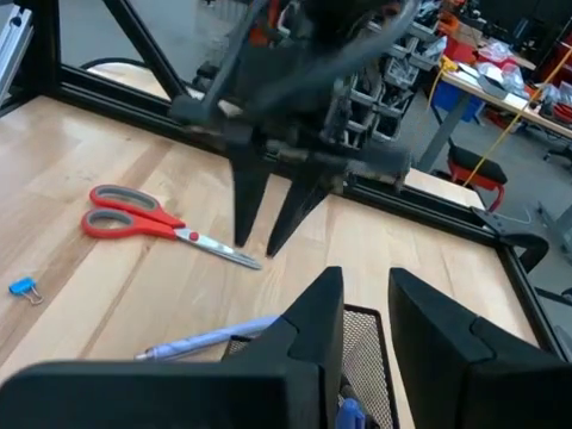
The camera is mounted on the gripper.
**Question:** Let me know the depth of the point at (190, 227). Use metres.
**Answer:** I'd say 0.445 m.

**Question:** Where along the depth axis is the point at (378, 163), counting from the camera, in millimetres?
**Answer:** I'd estimate 255 mm.

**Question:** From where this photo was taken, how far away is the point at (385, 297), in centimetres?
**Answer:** Around 45.0 cm.

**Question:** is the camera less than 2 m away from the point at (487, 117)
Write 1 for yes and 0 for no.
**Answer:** 0

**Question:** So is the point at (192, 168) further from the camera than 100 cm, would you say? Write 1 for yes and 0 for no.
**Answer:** 0

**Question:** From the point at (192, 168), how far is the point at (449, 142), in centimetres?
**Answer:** Around 238.4 cm, point to point.

